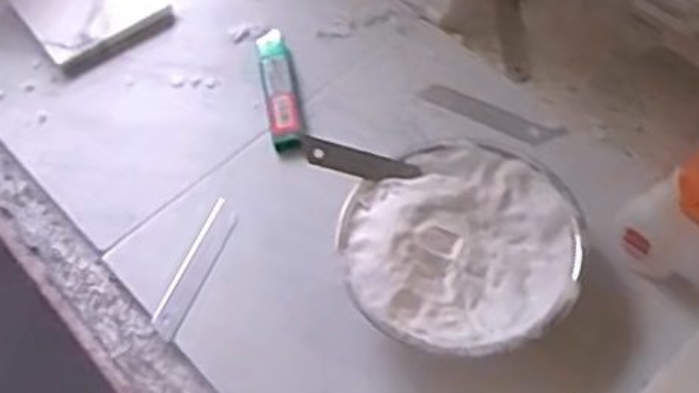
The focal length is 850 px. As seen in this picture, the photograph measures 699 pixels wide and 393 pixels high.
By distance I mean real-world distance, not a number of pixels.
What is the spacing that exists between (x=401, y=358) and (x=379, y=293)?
0.182ft

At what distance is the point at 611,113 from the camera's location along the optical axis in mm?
632

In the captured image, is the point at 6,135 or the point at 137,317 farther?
the point at 6,135

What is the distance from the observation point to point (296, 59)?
0.670 meters

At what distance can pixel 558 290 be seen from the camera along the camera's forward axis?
0.507 meters

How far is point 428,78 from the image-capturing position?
652 mm

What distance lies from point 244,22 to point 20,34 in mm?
180

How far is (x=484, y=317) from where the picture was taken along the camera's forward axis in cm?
50.4

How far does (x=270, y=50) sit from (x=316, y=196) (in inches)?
5.55

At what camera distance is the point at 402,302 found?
50.5 centimetres

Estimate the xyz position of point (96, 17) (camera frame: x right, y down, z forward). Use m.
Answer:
(-0.202, -0.144, 0.697)

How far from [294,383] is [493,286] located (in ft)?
0.450

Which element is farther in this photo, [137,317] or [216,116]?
[216,116]

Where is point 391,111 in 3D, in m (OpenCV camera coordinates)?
(0.033, -0.064, 0.641)

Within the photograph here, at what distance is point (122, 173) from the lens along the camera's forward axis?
24.79 inches

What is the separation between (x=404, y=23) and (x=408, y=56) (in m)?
0.035

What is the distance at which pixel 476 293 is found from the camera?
20.26 inches

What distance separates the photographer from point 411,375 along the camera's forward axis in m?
0.531

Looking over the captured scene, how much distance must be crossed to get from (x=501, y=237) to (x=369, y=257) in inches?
3.44

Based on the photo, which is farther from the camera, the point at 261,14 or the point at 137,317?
the point at 261,14

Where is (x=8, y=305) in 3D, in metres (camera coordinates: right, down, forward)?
(-0.580, 0.186, 1.501)
